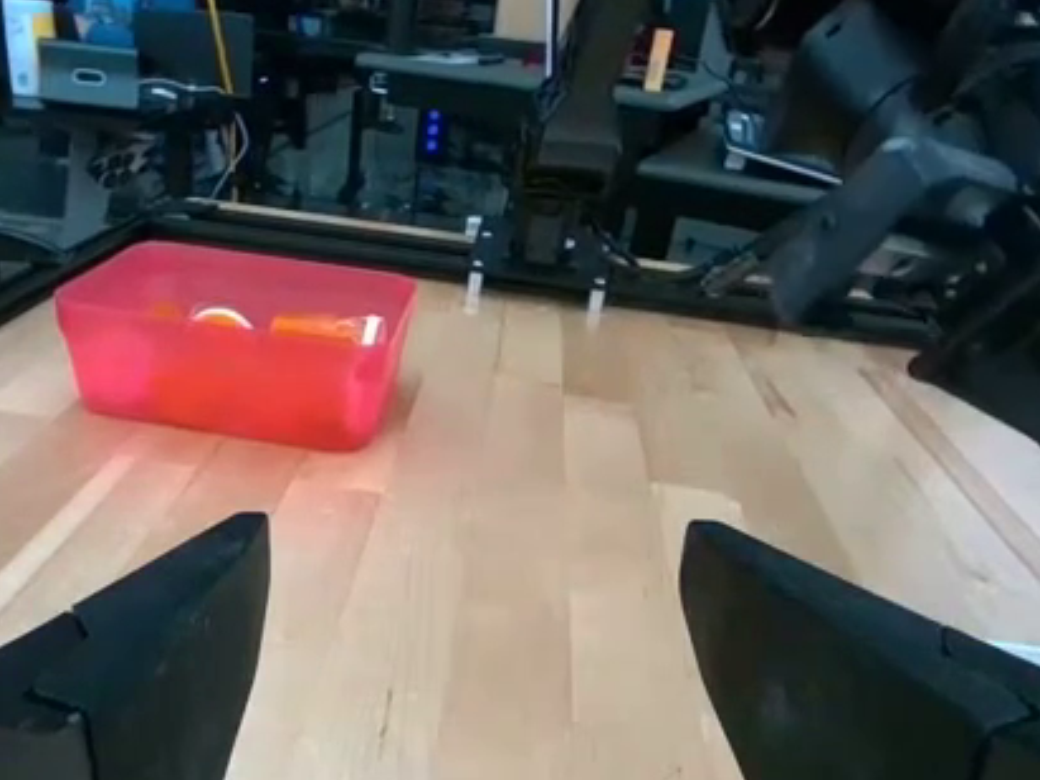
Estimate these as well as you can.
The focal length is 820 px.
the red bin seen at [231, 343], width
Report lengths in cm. Approx. 17.8 cm.
